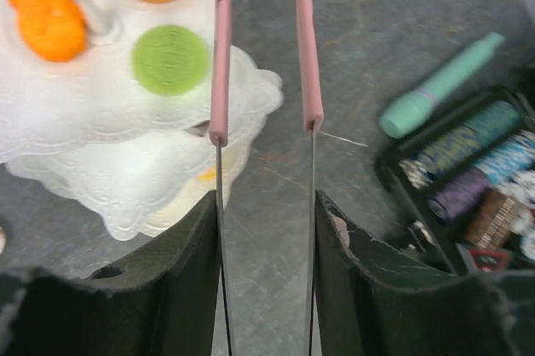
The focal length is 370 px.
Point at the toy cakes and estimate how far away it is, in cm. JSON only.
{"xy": [171, 59], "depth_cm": 22.2}
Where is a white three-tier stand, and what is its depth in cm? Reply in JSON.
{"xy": [55, 128], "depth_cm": 20.3}
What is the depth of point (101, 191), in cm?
31.9
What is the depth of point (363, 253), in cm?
8.5
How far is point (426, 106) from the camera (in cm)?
48.2
